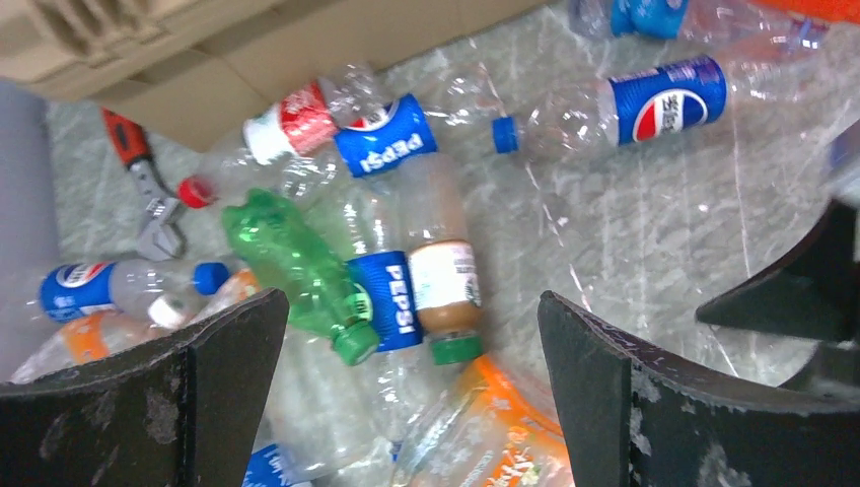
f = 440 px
<question>how much do we shift the wrist sideways to center the fingers on the green bottle at column 288, row 256</question>
<answer>left by 4.0 inches</answer>
<question>Right or left: which way to slide the gripper toward the tan-liquid bottle at column 440, row 253?</question>
<answer>right</answer>
<question>How far must you still advance to be level with the tan-liquid bottle at column 440, row 253?</question>
<answer>5.2 inches</answer>
